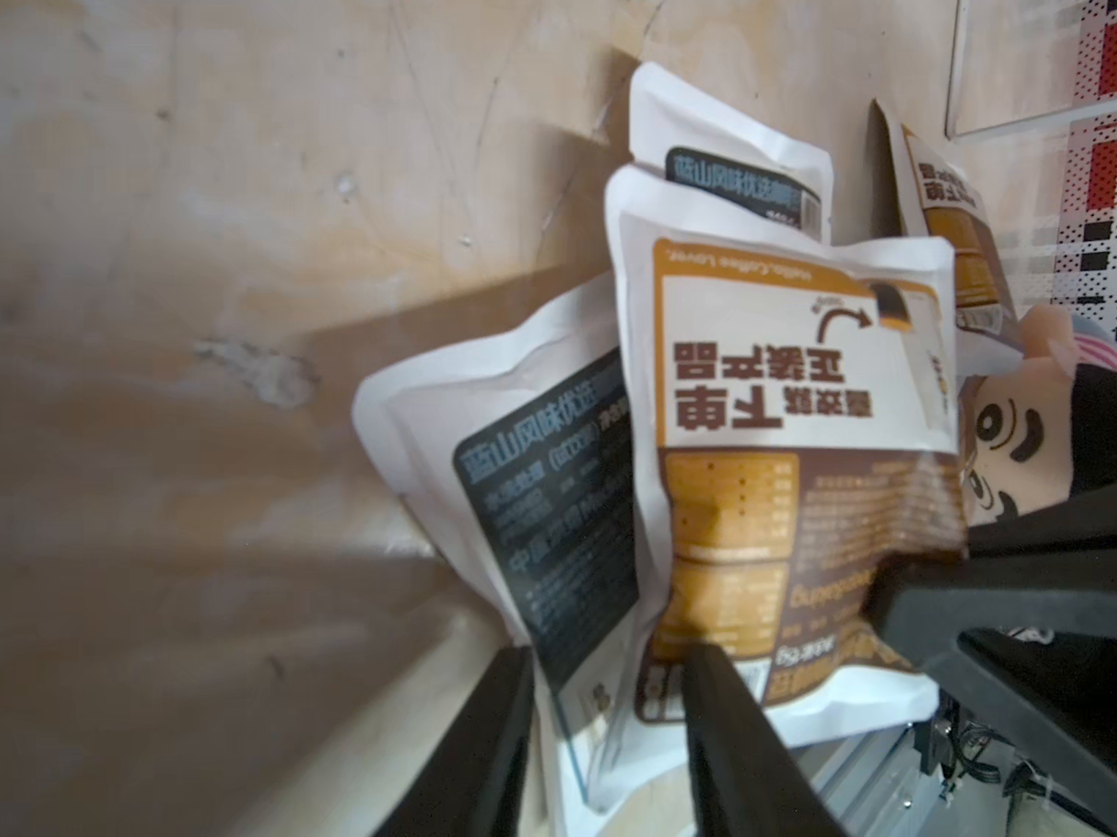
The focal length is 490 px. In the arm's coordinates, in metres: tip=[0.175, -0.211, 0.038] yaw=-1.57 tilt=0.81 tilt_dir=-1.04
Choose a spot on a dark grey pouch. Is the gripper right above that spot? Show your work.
Dark grey pouch: pixel (542, 505)
Going straight down, the gripper lands at: (606, 671)
Error right in the picture ≈ -0.005 m
Error up in the picture ≈ 0.028 m
Picture right, in the arm's axes = (cos(yaw), sin(yaw)) = (cos(-1.57), sin(-1.57)) = (0.001, -1.000)
Picture up, in the arm's axes = (-sin(yaw), cos(yaw)) = (1.000, 0.001)
Move = error right * picture right + error up * picture up = -0.005 * (0.001, -1.000) + 0.028 * (1.000, 0.001) = (0.028, 0.005) m
New position = tip + move = (0.175, -0.211) + (0.028, 0.005) = (0.203, -0.206) m
Length of the move = sqrt(0.028^2 + 0.005^2) = 0.028 m
Lined up (within 0.02 m)? 0.028 >= 0.02, so no
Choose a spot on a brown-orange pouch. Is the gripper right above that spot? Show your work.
Brown-orange pouch: pixel (769, 414)
Going straight down, the gripper lands at: (606, 671)
Error right in the picture ≈ 0.028 m
Error up in the picture ≈ 0.046 m
Picture right, in the arm's axes = (cos(yaw), sin(yaw)) = (cos(-1.57), sin(-1.57)) = (0.001, -1.000)
Picture up, in the arm's axes = (-sin(yaw), cos(yaw)) = (1.000, 0.001)
Move = error right * picture right + error up * picture up = 0.028 * (0.001, -1.000) + 0.046 * (1.000, 0.001) = (0.046, -0.028) m
New position = tip + move = (0.175, -0.211) + (0.046, -0.028) = (0.221, -0.239) m
Length of the move = sqrt(0.046^2 + (-0.028)^2) = 0.054 m
Lined up (within 0.02 m)? 0.054 >= 0.02, so no
